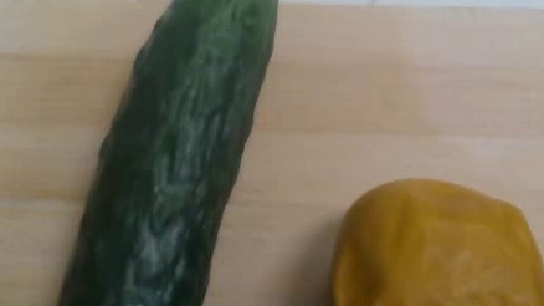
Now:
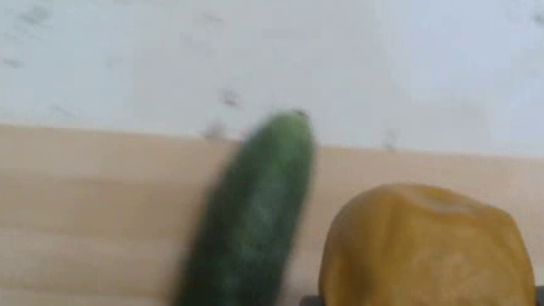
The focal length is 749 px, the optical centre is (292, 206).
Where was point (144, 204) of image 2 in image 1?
[58, 83]
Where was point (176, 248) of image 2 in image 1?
[103, 137]
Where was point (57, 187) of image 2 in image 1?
out of view
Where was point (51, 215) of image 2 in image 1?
out of view
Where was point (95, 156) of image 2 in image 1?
out of view
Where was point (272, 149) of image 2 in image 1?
out of view
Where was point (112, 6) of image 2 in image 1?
out of view
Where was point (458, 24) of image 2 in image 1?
out of view
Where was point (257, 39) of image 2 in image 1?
out of view
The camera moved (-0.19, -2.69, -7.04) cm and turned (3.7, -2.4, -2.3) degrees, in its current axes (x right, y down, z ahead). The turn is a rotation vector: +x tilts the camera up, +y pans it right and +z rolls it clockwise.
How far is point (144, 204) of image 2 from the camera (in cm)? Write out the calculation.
Match in image 1: (58, 83)
Lens distortion: small
Corrected for the turn = (58, 83) rotated by (-3.7, 2.4, 2.3) degrees = (98, 125)
Parallax in y = 125 − 204 = -79 px
Pixels from centre = 125 − 206 = -81 px
Depth = (focal length × move down − pixels from centre × move ahead) ÷ parallax = (749 × (-2.69) − (-81) × (-7.04)) ÷ (-79) = (-2014.81 − 570.24) ÷ (-79) = -2585.05 ÷ (-79) = 32.7 cm
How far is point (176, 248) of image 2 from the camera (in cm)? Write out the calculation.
Match in image 1: (103, 137)
Lens distortion: small
Corrected for the turn = (103, 137) rotated by (-3.7, 2.4, 2.3) degrees = (139, 179)
Parallax in y = 179 − 248 = -69 px
Pixels from centre = 179 − 206 = -27 px
Depth = (focal length × move down − pixels from centre × move ahead) ÷ parallax = (749 × (-2.69) − (-27) × (-7.04)) ÷ (-69) = (-2014.81 − 190.08) ÷ (-69) = -2204.89 ÷ (-69) = 32.0 cm
